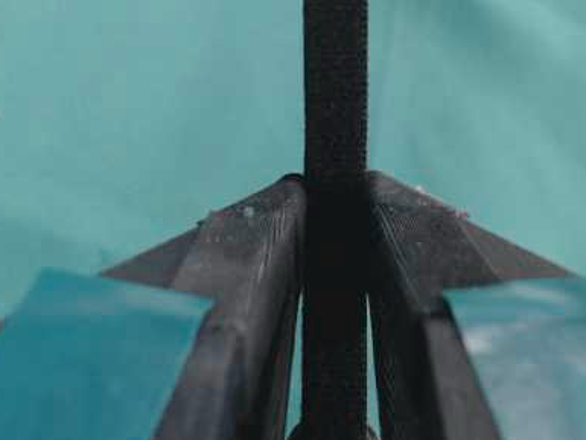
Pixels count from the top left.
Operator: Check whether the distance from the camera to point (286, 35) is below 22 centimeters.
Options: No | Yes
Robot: No
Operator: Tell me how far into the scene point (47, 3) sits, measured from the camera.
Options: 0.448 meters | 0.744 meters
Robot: 0.448 meters
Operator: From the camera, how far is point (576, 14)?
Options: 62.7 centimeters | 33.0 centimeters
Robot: 62.7 centimeters
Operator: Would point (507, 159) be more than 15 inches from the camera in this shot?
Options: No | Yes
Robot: Yes
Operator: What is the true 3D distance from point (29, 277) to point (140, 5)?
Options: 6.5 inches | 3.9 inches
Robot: 6.5 inches
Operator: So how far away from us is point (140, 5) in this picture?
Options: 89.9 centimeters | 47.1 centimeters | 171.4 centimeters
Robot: 47.1 centimeters
